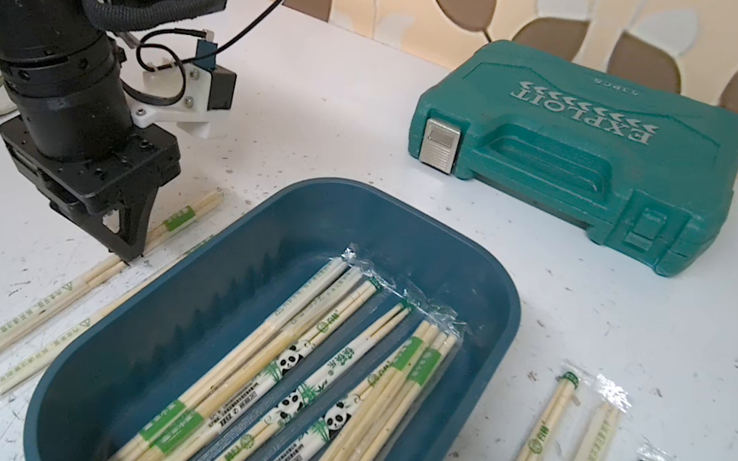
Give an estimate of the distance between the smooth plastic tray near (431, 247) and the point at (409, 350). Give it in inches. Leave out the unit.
2.5

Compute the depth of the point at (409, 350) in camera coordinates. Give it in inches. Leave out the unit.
12.7

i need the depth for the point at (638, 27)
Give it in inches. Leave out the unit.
22.1

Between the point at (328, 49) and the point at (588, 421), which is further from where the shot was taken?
point at (328, 49)

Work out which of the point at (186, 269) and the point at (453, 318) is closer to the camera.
point at (186, 269)

